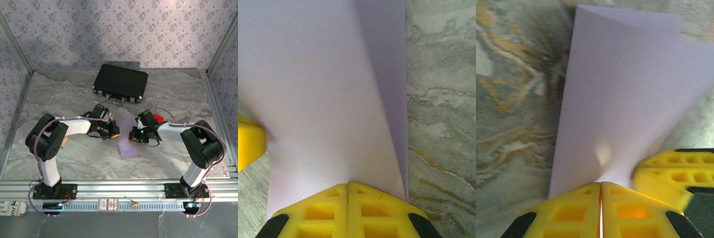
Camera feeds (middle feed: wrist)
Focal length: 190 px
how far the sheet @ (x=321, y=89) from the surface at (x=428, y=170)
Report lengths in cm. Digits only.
5.6
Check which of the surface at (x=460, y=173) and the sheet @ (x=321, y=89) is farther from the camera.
sheet @ (x=321, y=89)
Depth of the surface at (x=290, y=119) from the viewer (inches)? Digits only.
4.2
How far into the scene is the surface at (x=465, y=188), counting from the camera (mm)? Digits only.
65
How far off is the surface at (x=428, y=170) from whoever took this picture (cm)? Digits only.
7.1
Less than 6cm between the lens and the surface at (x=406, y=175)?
nope
